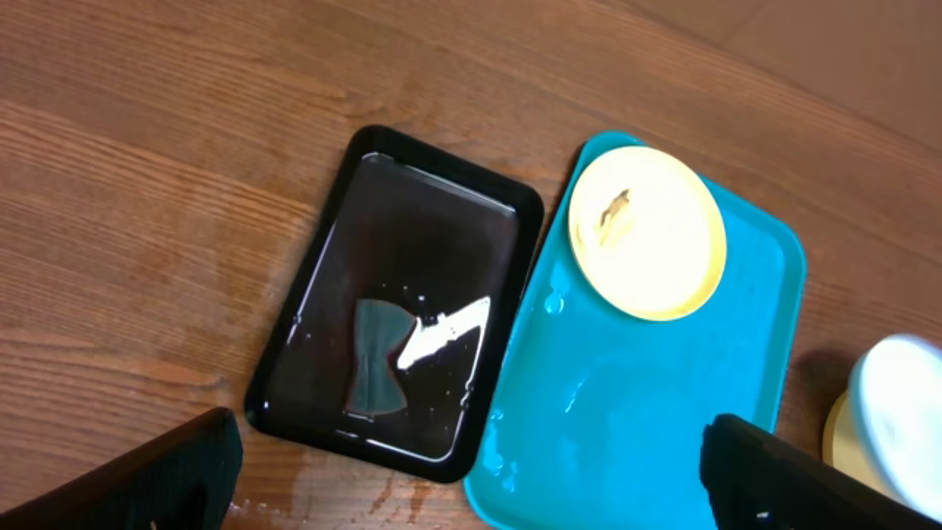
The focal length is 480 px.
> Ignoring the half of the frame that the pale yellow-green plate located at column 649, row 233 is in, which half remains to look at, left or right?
left
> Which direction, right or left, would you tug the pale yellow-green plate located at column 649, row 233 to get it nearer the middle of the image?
left
